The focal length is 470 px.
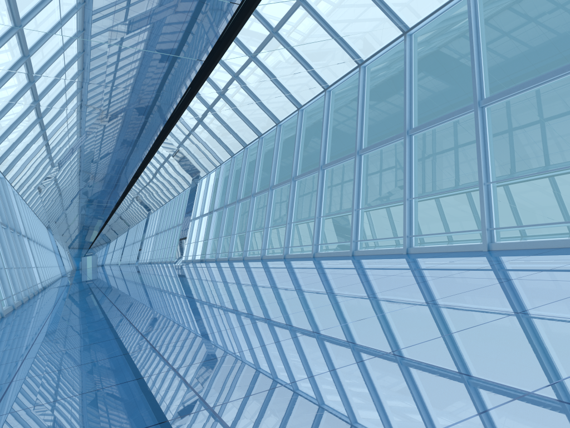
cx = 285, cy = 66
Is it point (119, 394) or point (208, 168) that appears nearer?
point (119, 394)

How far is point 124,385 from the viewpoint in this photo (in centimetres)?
282

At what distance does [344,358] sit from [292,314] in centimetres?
181

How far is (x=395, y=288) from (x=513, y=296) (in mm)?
1506

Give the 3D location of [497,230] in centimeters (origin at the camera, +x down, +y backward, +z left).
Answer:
(1598, -4598, -2072)

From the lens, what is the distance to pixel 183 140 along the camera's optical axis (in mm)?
13966

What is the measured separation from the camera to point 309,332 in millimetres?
3435

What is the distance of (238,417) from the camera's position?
2.02 m

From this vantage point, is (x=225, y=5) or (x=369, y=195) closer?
(x=225, y=5)

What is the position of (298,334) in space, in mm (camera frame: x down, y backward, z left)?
(1951, -3439, -95)

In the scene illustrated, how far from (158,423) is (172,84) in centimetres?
702

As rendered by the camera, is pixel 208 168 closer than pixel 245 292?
No

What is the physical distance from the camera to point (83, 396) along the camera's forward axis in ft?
8.99

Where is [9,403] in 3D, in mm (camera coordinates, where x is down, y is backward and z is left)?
(2035, -2850, 1668)

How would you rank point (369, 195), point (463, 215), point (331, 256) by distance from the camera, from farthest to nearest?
point (463, 215), point (369, 195), point (331, 256)

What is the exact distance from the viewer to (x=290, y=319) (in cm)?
407

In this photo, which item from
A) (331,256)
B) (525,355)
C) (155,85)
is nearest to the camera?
(525,355)

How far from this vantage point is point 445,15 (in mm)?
54843

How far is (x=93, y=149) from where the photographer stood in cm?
1388

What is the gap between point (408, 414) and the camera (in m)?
1.78

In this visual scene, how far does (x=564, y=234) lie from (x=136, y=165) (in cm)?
4854

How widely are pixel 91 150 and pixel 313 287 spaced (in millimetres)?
10217

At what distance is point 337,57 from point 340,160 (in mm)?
3056
